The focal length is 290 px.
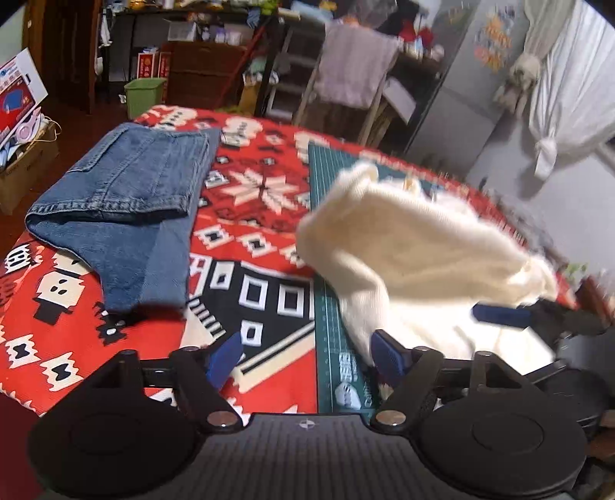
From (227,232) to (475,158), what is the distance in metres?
1.953

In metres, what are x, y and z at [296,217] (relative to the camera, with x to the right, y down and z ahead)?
(-0.012, -0.058, 0.326)

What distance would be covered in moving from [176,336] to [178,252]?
0.067 m

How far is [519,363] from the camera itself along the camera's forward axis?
26.1 centimetres

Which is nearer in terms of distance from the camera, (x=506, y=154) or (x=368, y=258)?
(x=368, y=258)

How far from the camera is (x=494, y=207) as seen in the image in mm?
579

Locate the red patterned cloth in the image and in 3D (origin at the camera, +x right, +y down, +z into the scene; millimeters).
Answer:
(254, 192), at (-64, -90, 330)

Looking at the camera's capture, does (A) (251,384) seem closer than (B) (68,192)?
Yes

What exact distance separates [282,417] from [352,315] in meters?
0.171

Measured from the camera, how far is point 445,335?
258 millimetres

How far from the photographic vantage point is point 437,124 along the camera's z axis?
1.449 meters

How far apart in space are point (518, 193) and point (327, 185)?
1.581m

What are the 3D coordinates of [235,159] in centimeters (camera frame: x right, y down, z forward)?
(-10.1, -15.2, 37.3)

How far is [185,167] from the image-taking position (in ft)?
0.936

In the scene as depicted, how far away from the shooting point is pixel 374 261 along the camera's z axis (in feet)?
0.808

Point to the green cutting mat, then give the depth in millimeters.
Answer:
(327, 319), 241 millimeters

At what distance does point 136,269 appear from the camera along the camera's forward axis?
0.189 metres

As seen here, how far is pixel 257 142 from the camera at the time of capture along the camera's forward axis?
427 millimetres

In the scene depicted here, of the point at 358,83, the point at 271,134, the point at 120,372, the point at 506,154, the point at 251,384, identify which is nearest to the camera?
the point at 120,372
